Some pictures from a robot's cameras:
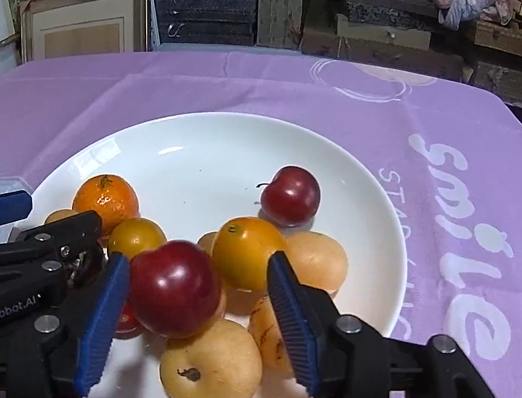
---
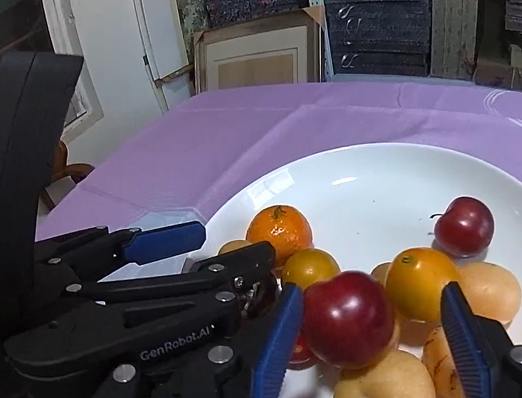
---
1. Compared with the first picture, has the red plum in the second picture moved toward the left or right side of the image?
right
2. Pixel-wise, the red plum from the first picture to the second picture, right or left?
right
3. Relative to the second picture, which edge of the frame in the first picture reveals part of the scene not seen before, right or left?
right
